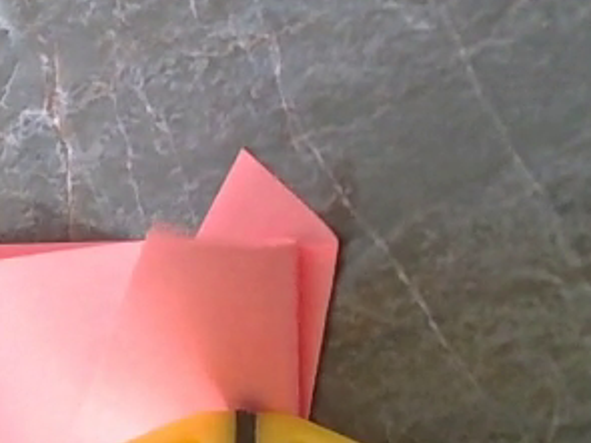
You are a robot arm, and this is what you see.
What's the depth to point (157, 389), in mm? Approximately 100 mm
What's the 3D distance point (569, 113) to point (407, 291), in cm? Approximately 2.5 cm
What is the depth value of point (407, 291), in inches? Approximately 3.2 in
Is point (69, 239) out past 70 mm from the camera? Yes
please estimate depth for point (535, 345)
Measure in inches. Approximately 3.0 in
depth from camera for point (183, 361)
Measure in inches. Approximately 3.8 in
